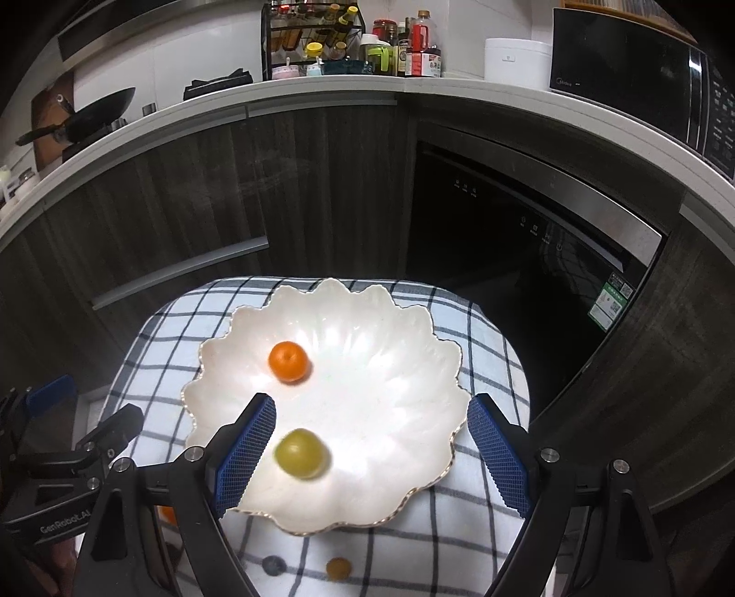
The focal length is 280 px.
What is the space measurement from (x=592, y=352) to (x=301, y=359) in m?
0.438

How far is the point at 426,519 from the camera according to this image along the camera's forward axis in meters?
0.214

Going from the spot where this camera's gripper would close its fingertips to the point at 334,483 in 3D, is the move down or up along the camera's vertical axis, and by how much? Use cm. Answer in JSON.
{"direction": "down", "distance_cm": 12.3}

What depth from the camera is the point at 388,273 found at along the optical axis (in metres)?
0.942

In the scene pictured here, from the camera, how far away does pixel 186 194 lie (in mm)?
504

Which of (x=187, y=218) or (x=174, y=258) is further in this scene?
(x=174, y=258)

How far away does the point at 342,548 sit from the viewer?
0.195m

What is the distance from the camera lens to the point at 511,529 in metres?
0.192

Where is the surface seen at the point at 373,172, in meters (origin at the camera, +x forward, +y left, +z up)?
(0.675, -0.005, 0.377)

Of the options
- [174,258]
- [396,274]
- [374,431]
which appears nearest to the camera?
[374,431]

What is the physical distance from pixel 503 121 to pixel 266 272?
0.681 metres

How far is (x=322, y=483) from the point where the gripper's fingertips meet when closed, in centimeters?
17.1

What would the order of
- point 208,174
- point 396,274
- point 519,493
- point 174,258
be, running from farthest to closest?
point 396,274
point 174,258
point 208,174
point 519,493

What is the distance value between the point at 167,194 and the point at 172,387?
45.7 cm

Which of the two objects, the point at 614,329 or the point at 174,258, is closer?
the point at 614,329

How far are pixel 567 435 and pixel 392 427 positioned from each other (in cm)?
41.2

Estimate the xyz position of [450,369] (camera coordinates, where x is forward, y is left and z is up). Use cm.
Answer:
(27.5, -7.9, -5.4)

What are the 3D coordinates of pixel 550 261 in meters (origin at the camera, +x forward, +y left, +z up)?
(0.396, -0.296, 0.092)

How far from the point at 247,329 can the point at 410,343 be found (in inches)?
7.76

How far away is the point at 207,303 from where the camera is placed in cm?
42.0

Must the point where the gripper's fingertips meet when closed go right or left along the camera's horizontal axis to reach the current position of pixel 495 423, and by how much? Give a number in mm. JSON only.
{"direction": "right", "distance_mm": 42}

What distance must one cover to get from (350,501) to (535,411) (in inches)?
19.18

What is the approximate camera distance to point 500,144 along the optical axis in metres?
0.400

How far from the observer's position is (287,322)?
1.143 ft

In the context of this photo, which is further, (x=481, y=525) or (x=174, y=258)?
(x=174, y=258)

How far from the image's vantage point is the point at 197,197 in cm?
52.2

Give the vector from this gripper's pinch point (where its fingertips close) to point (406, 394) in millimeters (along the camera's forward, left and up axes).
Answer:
(177, -38, -50)
